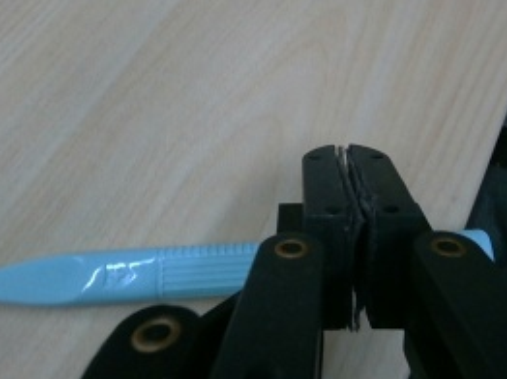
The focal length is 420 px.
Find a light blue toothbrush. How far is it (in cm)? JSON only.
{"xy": [93, 273], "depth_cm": 10.3}
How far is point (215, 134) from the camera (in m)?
0.120
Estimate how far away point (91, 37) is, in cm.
12.8
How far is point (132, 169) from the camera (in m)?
0.115
